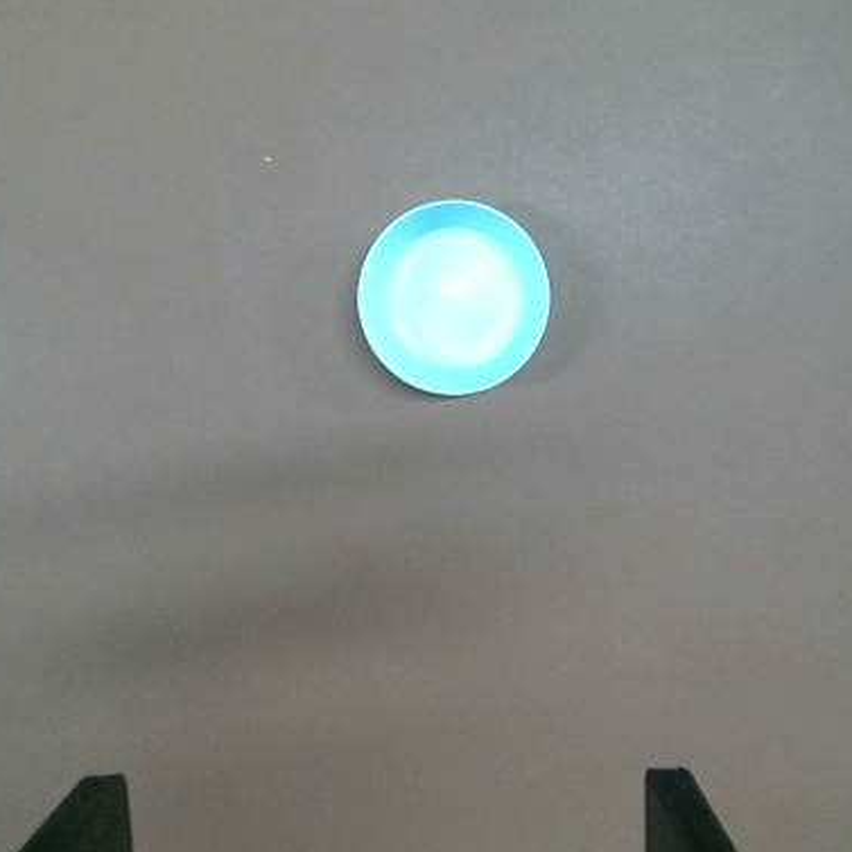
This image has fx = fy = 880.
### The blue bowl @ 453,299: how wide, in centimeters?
It measures about 12.3 centimeters.

